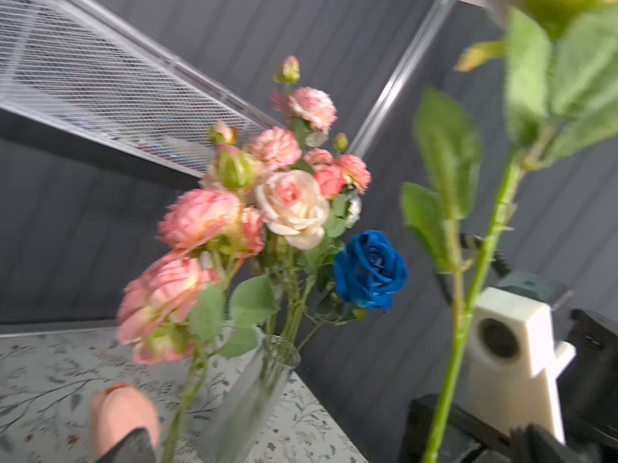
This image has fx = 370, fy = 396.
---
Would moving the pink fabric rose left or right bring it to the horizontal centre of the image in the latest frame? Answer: right
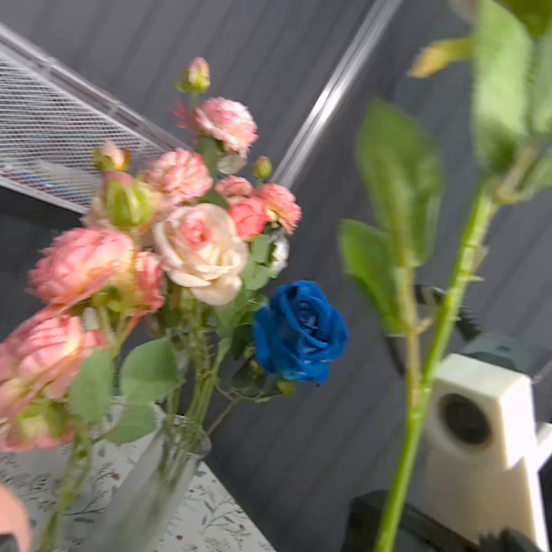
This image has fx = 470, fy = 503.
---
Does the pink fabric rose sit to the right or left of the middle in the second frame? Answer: left
